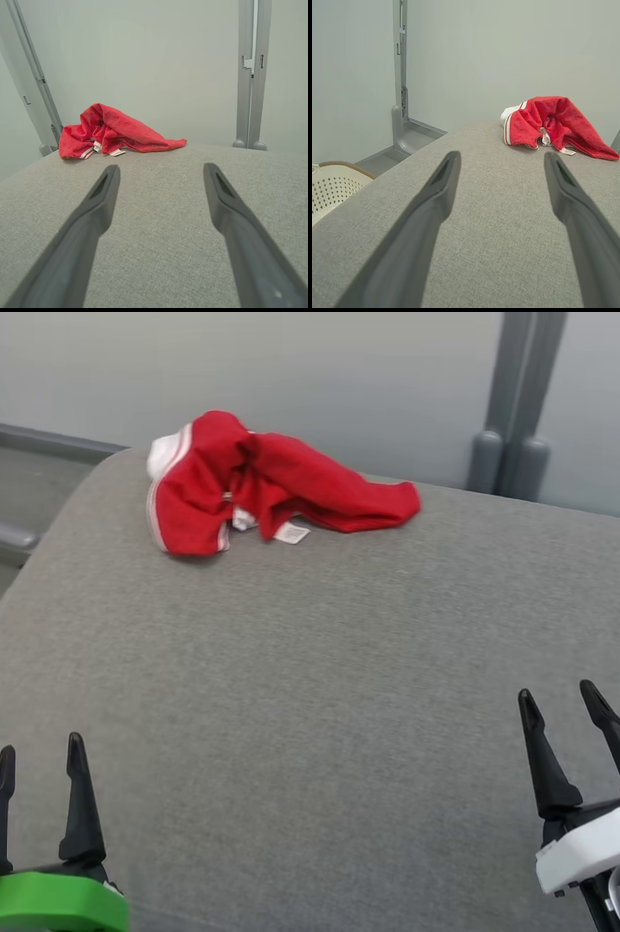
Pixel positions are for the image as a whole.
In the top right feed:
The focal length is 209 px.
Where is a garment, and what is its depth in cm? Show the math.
Location: (556, 125)
Edge pixels: (557, 150), (566, 97)
Span in pixels = sqrt((566 - 557)**2 + (150 - 97)**2) = 54 px
Physical span ~ 10.9 cm
Depth = focal length * physical span / span in pixels = 209 * 10.9 / 54 = 42.2 cm
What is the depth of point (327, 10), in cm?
47.6
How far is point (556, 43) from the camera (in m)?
0.72
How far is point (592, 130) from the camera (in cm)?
43.7
